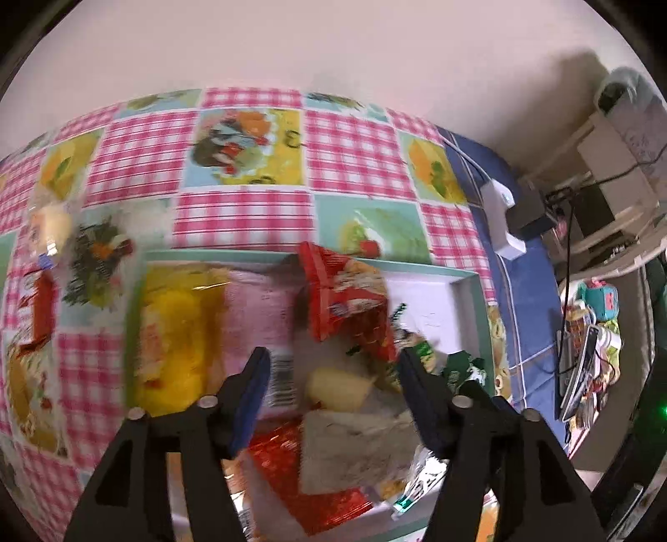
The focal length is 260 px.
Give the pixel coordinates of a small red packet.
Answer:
[39, 300]

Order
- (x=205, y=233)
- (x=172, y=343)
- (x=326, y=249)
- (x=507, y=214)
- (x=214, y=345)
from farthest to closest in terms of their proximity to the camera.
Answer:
(x=507, y=214) > (x=205, y=233) > (x=326, y=249) > (x=214, y=345) > (x=172, y=343)

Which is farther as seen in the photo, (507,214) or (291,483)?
(507,214)

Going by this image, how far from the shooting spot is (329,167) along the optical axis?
0.785ft

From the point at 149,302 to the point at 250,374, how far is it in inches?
3.25

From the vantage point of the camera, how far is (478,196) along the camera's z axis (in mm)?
314

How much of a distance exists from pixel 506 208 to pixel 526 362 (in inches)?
8.24

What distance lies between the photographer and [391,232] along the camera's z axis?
24.0 centimetres

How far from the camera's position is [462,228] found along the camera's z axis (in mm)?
274

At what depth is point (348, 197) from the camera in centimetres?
23.6

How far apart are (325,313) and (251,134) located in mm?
204

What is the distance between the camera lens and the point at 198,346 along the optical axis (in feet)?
0.416

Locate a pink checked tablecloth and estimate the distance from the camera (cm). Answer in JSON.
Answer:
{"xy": [242, 216], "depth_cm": 20.0}

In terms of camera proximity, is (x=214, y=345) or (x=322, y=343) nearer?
(x=214, y=345)

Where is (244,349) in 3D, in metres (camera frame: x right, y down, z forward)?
(-0.050, 0.035, 0.136)

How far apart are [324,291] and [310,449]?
92 mm

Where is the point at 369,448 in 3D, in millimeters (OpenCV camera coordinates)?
(21, 93, 125)

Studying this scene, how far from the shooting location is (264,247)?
198mm

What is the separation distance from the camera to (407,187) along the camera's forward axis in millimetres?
266

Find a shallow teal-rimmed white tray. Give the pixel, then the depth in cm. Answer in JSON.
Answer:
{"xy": [471, 288], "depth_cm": 22.6}
